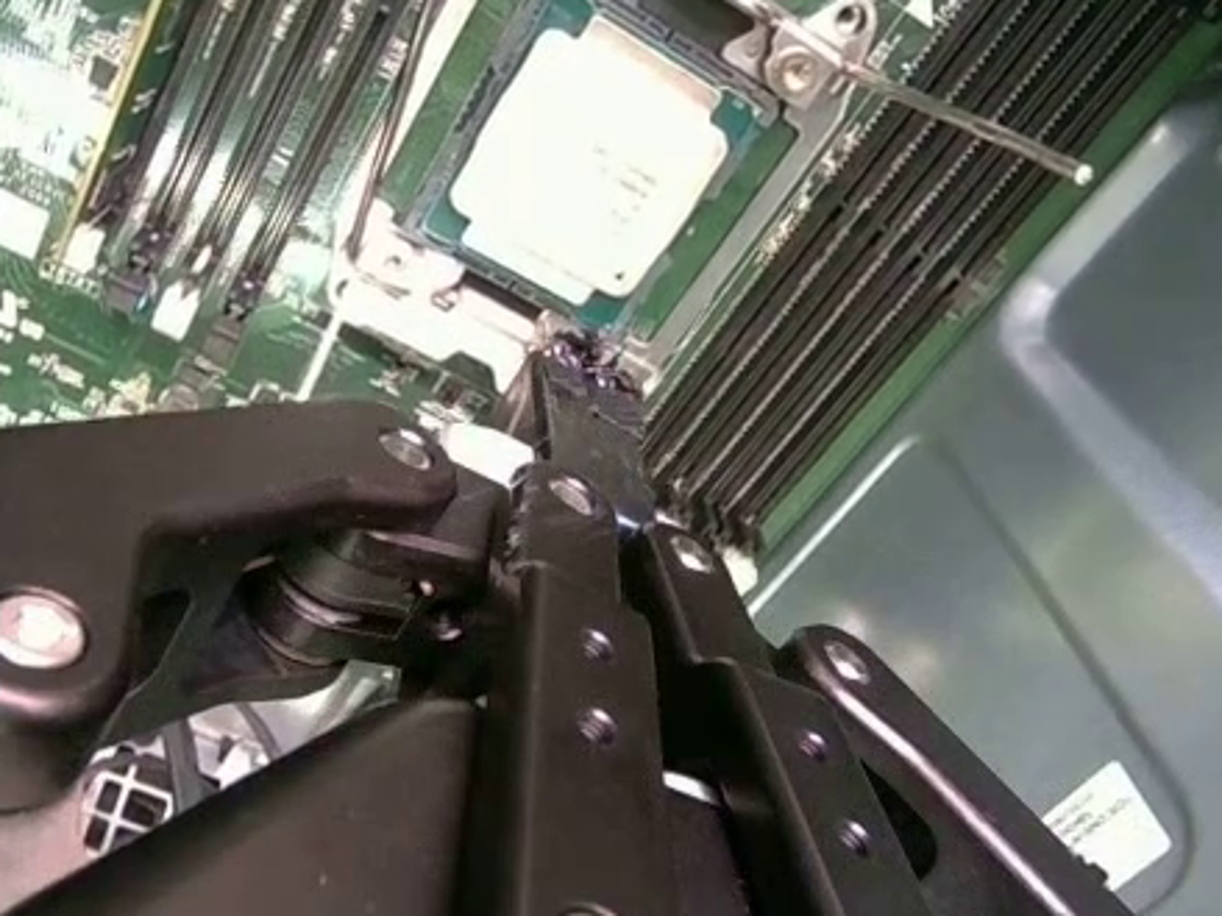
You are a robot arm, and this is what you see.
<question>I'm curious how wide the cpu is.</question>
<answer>Somewhere near 0.043 m.</answer>
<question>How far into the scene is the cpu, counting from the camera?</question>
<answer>About 0.208 m from the camera.</answer>
